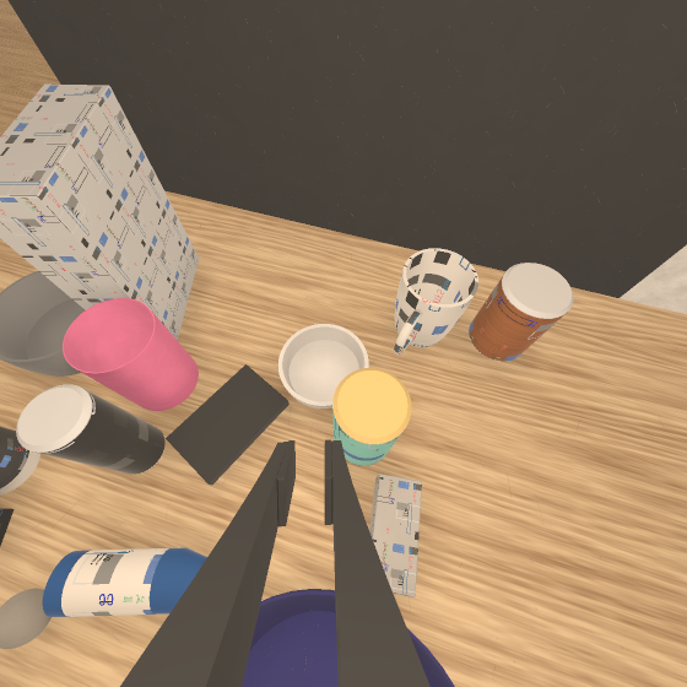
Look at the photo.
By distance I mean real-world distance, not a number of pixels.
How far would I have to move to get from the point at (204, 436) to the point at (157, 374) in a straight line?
About 3 inches
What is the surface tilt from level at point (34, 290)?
About 86 deg
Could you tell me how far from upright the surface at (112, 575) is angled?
About 75 deg
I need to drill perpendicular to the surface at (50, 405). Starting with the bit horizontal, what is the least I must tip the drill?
About 90 deg
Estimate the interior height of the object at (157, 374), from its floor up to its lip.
About 4 inches
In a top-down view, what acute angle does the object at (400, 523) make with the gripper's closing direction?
About 78 deg
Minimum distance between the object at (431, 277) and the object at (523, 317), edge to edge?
About 1 inch
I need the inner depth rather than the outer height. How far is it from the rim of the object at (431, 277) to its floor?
About 4 inches
